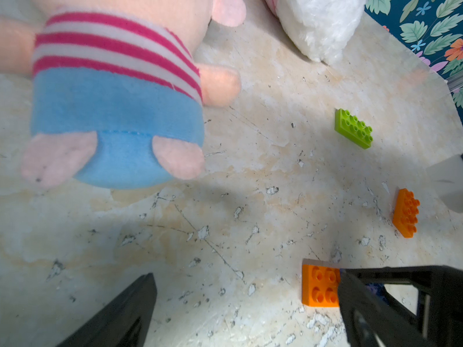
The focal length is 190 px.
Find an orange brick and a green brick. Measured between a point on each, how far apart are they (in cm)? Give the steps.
Orange brick: at (405, 219), depth ≈ 26.8 cm
Green brick: at (351, 128), depth ≈ 27.1 cm
Offset in the image plane ≈ 14.1 cm
Depth offset = 27.1 − 26.8 = 0.3 cm
Total distance = √(offset in the image plane² + depth offset²) = √(14.1² + 0.3²) = 14.1 cm
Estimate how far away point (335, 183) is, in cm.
24.1
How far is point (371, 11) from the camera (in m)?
0.474
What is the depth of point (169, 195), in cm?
14.9
